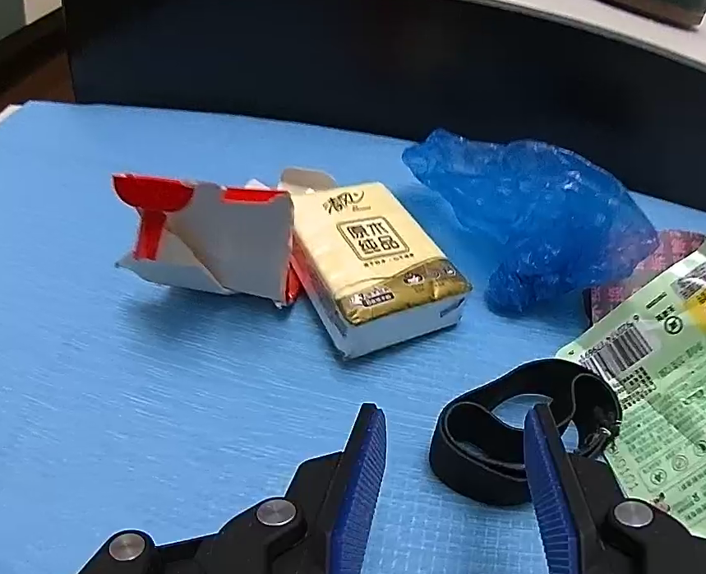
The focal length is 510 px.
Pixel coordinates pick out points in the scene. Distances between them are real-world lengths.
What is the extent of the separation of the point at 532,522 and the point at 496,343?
7.7cm

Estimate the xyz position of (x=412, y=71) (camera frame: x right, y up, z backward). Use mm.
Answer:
(30, 125, -274)

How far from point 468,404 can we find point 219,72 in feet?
0.864

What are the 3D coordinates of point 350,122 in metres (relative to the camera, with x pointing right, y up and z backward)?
(-0.004, 0.103, -0.306)

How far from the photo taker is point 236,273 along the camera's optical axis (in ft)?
0.636

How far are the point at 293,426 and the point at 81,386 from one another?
0.286 ft

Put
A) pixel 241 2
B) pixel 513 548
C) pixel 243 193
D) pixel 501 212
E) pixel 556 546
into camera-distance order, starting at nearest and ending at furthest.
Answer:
pixel 556 546 < pixel 513 548 < pixel 243 193 < pixel 501 212 < pixel 241 2

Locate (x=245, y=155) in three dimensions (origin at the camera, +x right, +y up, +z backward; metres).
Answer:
(-0.065, 0.076, -0.285)

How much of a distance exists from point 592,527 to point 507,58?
0.833 ft

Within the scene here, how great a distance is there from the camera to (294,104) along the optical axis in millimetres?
307

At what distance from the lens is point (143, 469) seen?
0.511 feet

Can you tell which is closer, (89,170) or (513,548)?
(513,548)

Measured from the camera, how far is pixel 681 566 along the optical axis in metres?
0.054

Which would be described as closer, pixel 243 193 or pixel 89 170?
pixel 243 193

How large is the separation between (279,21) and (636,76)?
0.693 ft

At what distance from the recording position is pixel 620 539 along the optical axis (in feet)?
0.213

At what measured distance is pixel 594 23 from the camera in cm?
22.7

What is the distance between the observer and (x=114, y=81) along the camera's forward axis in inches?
12.73

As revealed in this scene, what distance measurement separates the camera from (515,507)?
15.0 centimetres

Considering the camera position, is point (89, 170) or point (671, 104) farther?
point (89, 170)

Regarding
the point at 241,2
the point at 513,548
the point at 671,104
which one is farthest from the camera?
the point at 241,2

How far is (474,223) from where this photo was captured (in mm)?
224

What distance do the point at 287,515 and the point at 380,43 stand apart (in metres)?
0.260
